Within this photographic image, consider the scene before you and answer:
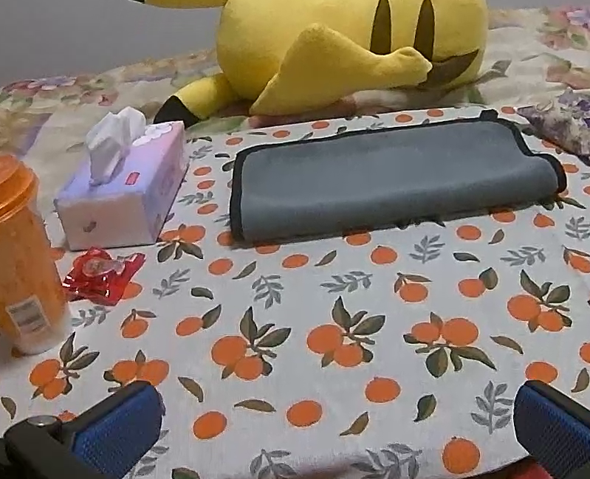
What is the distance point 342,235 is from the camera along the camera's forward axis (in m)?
0.461

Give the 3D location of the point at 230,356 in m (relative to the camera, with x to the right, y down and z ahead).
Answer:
(-0.043, 0.077, 0.359)

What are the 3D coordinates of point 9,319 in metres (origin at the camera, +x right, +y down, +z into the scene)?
(-0.209, 0.056, 0.360)

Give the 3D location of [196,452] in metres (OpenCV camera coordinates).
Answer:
(-0.058, 0.121, 0.295)

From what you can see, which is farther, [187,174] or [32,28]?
[32,28]

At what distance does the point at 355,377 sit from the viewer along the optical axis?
329 millimetres

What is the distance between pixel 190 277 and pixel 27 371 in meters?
0.151

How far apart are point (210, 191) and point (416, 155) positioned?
0.211 metres

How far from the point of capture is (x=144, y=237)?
48.2 cm

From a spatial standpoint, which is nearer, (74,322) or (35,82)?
(74,322)

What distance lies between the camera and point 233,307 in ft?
1.314

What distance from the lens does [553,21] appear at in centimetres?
98.1

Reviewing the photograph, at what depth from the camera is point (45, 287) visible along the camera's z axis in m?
0.370

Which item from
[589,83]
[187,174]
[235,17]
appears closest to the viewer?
[187,174]

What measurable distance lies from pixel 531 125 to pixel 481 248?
0.266m

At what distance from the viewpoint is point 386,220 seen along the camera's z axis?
0.461 m

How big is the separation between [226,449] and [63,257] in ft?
0.910

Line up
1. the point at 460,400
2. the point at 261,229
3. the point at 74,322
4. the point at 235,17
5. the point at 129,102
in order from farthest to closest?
the point at 129,102, the point at 235,17, the point at 261,229, the point at 74,322, the point at 460,400

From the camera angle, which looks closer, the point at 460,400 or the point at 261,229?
the point at 460,400

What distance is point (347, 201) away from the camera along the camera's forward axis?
1.512ft

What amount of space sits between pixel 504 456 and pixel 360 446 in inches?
3.15

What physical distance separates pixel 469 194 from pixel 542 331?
159 millimetres

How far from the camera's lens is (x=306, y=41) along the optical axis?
0.619 metres
